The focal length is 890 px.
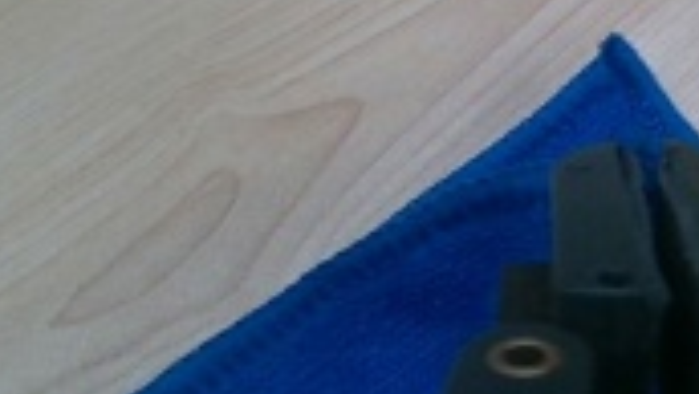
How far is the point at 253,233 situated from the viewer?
0.159 metres

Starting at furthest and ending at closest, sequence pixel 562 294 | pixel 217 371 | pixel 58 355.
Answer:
pixel 58 355, pixel 217 371, pixel 562 294

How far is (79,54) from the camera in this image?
6.81 inches

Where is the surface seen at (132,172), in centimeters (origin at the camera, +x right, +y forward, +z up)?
(-3.6, 16.4, 0.4)

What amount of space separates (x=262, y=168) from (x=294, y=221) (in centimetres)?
1.2

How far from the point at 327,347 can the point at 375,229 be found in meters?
0.026

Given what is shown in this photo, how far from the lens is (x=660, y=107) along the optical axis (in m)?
0.161

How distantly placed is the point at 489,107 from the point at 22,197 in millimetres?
81

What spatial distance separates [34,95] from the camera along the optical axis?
0.170 m

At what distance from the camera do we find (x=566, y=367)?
70mm

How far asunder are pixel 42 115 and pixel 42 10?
2.2 cm

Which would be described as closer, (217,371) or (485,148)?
(217,371)

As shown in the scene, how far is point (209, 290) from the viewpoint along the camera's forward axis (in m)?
0.155

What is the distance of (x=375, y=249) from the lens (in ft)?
0.475

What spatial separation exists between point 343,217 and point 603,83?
5.5cm

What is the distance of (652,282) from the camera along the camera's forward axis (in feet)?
0.257

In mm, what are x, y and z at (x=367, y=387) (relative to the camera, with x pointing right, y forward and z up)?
(3, 133, -28)

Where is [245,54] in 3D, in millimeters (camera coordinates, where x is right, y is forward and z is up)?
(-18, 172, 27)

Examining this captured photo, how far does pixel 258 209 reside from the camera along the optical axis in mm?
160

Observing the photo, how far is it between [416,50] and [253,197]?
0.041 meters

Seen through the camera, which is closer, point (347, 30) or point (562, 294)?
point (562, 294)

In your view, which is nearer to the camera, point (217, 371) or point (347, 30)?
point (217, 371)

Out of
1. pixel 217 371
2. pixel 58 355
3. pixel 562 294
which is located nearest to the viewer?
pixel 562 294
